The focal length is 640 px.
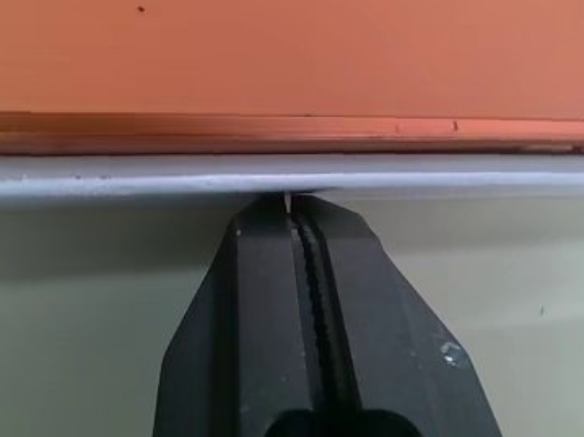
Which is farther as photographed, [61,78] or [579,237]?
[579,237]

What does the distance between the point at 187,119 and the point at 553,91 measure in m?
0.068

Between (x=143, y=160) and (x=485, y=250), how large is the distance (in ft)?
0.239

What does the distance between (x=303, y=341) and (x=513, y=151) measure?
64 millimetres

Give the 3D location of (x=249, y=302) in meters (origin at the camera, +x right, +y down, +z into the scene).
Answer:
(-0.005, 0.009, 0.068)

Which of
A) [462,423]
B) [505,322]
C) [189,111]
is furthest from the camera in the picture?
[505,322]

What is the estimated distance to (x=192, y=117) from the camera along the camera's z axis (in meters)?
0.083

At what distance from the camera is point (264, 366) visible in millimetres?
62

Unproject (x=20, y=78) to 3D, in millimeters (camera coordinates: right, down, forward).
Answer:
(-33, -17, 74)

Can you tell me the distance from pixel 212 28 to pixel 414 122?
34 mm

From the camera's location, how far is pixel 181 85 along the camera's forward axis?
83 mm

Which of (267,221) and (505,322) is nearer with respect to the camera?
(267,221)

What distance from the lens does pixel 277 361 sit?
6.3 centimetres

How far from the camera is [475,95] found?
0.346ft

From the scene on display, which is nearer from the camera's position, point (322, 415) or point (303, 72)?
point (322, 415)

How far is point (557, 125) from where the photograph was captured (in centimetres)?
11.4

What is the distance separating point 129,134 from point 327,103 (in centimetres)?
2.9

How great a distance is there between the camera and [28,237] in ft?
0.298

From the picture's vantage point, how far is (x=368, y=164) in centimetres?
9.7

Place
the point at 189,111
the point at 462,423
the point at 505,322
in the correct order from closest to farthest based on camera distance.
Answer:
the point at 462,423 < the point at 189,111 < the point at 505,322

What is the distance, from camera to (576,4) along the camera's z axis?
0.122 metres

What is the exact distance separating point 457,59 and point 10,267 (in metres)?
0.077

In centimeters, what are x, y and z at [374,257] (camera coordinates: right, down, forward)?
(1.0, 0.4, 7.7)
